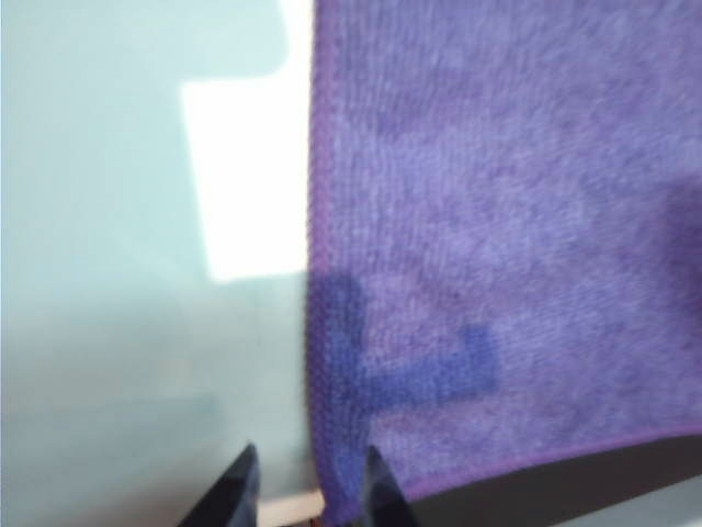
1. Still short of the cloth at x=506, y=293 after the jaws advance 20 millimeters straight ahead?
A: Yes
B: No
A
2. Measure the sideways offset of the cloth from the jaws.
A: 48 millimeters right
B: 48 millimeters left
A
